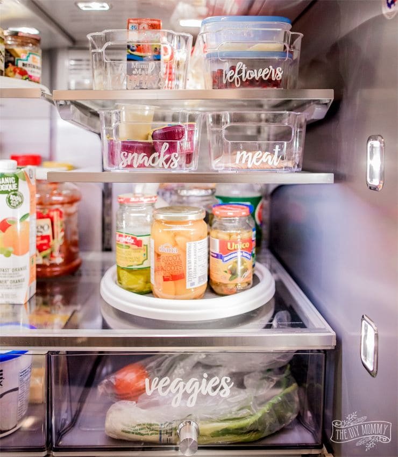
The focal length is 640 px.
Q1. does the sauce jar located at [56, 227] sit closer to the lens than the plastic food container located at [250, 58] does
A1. no

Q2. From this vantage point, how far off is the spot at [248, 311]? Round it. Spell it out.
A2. ninety-eight centimetres

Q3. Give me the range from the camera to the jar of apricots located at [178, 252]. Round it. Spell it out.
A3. ninety-four centimetres

